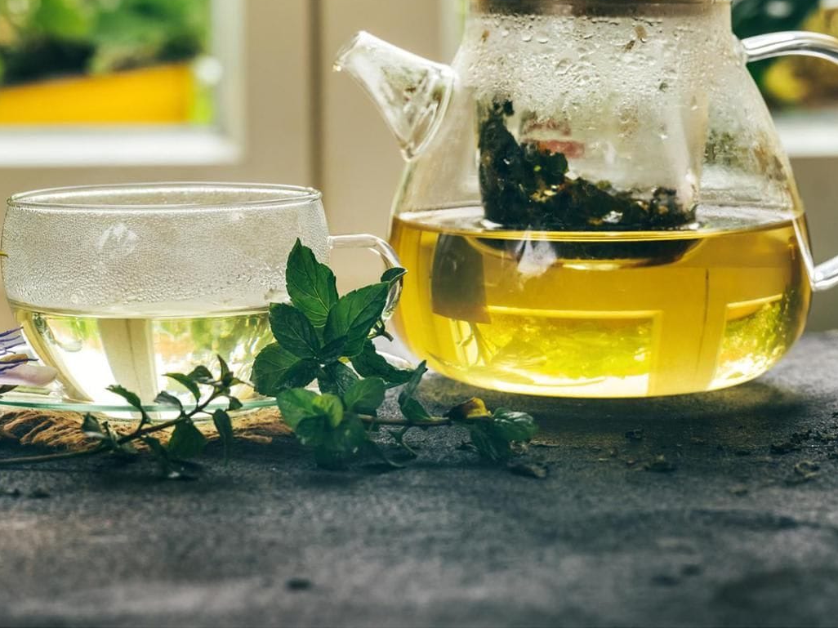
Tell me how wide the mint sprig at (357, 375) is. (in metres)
0.06 metres

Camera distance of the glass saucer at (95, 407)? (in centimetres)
68 centimetres

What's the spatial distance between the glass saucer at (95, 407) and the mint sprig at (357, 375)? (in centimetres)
8 centimetres

